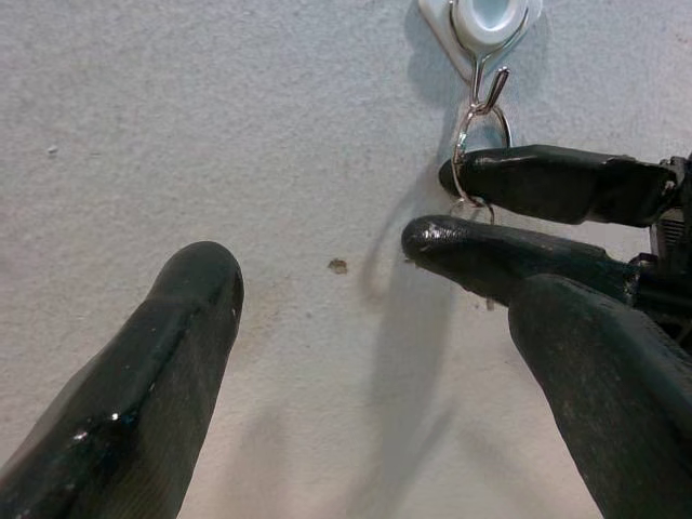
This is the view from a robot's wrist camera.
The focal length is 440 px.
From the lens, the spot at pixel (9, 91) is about 5 in away.
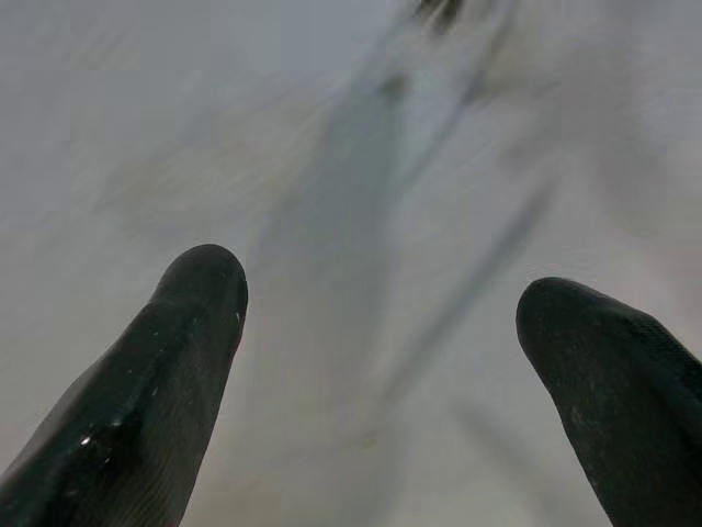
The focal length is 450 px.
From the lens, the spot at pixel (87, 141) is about 5 in away.
